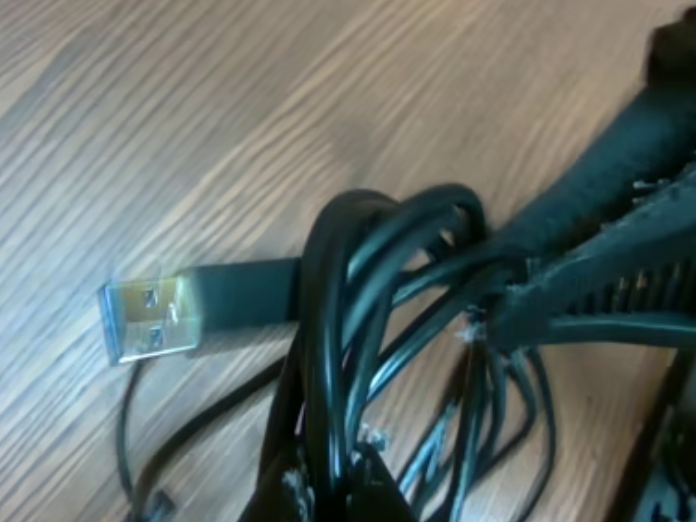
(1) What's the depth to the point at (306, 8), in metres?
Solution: Somewhere near 0.443 metres.
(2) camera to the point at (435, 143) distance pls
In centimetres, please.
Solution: About 45.5 centimetres from the camera.
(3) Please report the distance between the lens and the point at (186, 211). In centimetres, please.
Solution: I'd estimate 37.5 centimetres.
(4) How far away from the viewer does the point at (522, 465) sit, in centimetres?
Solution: Roughly 41.5 centimetres.
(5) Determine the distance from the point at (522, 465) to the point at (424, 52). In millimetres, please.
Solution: Best guess: 316 millimetres.
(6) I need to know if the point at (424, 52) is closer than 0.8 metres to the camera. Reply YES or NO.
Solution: YES
